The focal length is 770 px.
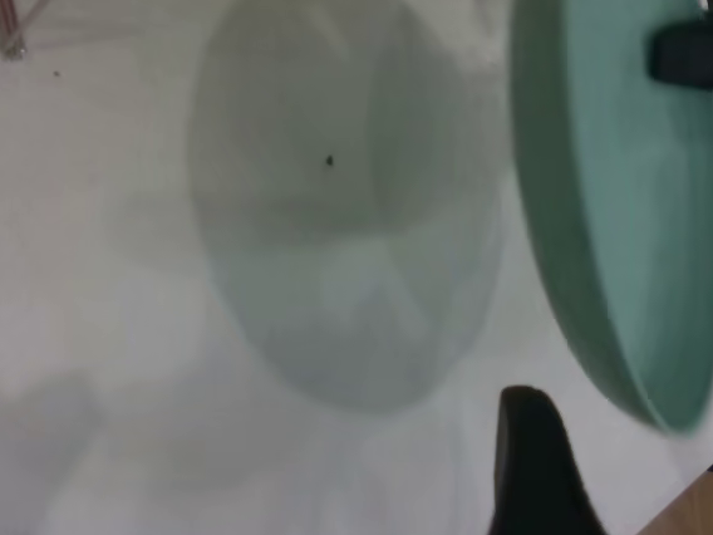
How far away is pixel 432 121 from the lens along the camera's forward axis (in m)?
0.40

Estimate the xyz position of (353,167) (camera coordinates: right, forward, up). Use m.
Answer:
(-0.001, 0.353, 0.046)

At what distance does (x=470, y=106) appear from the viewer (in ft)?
1.38

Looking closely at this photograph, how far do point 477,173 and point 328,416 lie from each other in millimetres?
165

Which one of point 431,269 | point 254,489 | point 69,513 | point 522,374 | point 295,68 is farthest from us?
point 522,374

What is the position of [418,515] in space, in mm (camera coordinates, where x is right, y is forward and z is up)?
(29, 359, -116)

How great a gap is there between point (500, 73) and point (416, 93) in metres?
0.08

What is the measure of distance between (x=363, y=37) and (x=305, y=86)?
0.159ft

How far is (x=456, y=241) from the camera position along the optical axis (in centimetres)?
39.9

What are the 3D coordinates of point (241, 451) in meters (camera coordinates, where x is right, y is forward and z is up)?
(-0.044, 0.298, -0.071)

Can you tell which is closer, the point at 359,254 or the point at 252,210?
the point at 252,210

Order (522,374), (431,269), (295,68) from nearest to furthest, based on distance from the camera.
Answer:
(295,68) → (431,269) → (522,374)

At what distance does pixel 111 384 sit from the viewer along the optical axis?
26.4cm

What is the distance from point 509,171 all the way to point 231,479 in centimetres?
23.9

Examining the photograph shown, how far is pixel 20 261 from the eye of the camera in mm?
249

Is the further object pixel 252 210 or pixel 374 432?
pixel 374 432

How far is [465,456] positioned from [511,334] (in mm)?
76

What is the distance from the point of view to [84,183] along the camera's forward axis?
0.871 ft

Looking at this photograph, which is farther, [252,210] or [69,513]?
[252,210]

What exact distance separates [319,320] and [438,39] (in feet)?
0.57

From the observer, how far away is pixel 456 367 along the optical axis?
0.39 m

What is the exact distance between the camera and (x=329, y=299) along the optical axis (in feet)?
1.10

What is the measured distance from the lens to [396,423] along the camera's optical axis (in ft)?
1.17
